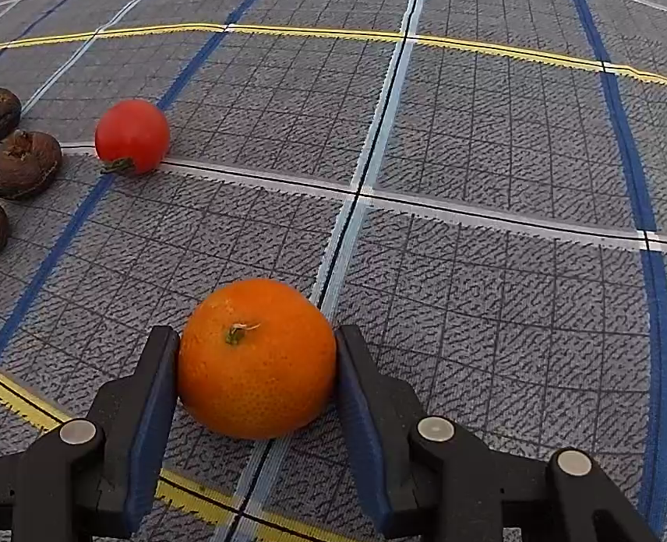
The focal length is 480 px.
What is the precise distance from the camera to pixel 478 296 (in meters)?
0.139

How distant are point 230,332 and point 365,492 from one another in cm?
4.6

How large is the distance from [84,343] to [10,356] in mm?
31

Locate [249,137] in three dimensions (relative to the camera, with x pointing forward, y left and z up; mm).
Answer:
(187, 33, 54)

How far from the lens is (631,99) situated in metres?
0.183

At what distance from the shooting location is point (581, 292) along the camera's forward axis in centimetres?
13.5

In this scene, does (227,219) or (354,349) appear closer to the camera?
(354,349)

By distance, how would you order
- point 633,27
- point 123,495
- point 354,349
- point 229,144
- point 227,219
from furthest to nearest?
point 633,27 > point 229,144 > point 227,219 > point 354,349 > point 123,495

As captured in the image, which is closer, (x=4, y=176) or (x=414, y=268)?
(x=414, y=268)

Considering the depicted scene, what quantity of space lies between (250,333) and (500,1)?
0.814 feet

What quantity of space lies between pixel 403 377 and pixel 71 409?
3.87 inches

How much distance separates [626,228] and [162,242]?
16.3 cm

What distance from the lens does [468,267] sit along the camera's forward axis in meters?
0.144

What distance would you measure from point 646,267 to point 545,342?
49mm

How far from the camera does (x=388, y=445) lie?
0.079m

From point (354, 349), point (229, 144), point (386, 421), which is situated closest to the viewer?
point (386, 421)

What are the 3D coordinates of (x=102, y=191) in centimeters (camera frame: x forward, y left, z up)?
(17.7, 9.4, 3.1)

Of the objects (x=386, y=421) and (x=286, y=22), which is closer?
(x=386, y=421)

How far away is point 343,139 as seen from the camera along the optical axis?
18.2cm

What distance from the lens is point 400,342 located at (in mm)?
133

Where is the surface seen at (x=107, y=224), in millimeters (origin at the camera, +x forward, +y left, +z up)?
(167, 85, 17)

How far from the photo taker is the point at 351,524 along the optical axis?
0.106 meters

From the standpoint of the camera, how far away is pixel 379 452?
0.078 meters
